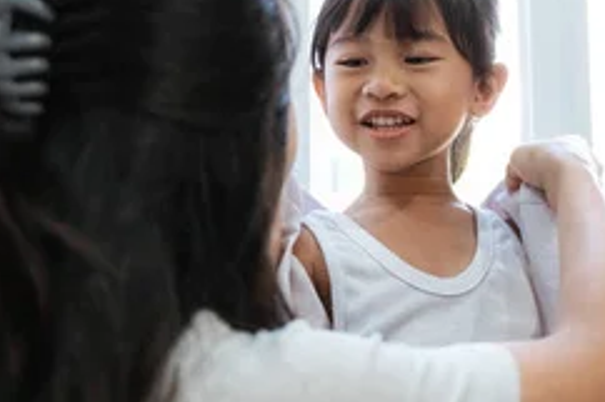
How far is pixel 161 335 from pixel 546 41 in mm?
1020

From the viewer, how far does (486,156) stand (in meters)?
1.48

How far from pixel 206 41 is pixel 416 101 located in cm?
39

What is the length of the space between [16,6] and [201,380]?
24 cm

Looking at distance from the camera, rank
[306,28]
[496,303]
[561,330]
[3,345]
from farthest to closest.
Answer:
[306,28], [496,303], [561,330], [3,345]

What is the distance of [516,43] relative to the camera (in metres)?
1.49

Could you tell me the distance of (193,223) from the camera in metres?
0.65

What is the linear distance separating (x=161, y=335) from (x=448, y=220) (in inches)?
19.9

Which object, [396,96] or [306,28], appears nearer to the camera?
[396,96]

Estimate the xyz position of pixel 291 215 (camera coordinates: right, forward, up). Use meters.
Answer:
(-0.01, 0.93, -0.01)

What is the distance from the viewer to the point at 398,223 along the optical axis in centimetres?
104

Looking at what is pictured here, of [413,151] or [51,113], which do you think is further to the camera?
[413,151]

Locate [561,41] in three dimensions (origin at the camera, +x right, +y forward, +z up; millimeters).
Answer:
(373, 1487, 231)

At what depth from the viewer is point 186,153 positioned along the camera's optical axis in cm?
63

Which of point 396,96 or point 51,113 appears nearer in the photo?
point 51,113

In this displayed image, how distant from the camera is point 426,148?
3.33ft

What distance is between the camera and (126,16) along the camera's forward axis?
619 mm

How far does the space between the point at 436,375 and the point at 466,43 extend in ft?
1.53

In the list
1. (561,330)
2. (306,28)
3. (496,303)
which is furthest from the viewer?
(306,28)

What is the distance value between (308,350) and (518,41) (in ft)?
3.22

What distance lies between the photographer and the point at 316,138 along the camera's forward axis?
51.0 inches

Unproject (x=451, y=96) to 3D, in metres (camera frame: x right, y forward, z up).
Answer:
(0.14, 0.99, 0.10)

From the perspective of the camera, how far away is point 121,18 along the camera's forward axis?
0.62m
